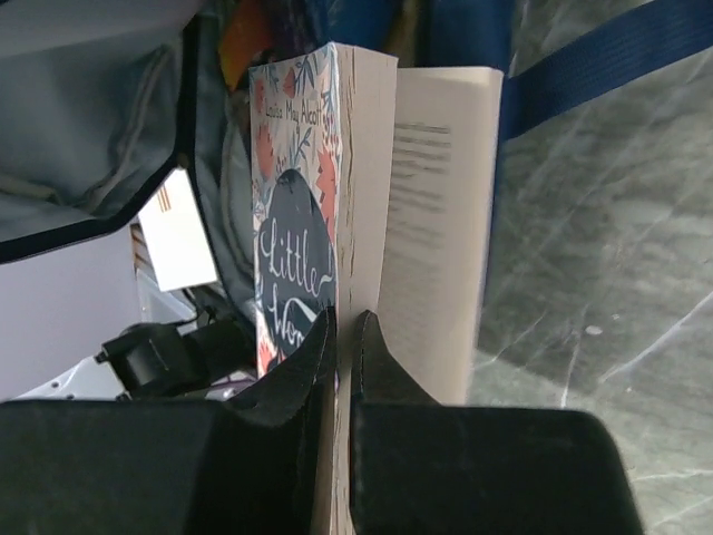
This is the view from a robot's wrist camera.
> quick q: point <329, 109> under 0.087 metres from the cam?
no
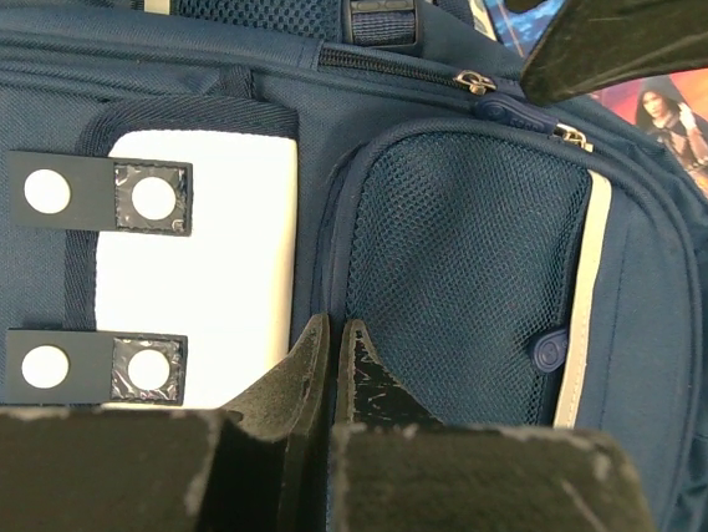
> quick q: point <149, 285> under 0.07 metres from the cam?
no
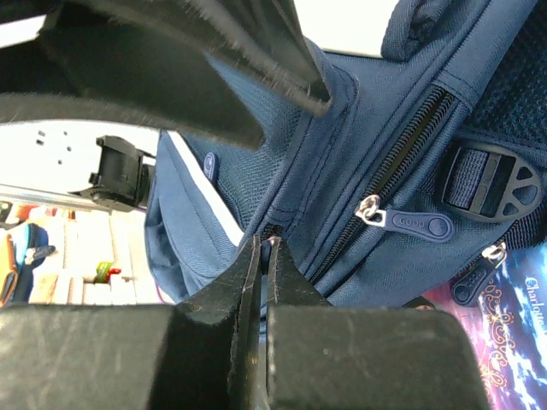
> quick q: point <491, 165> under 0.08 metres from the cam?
no
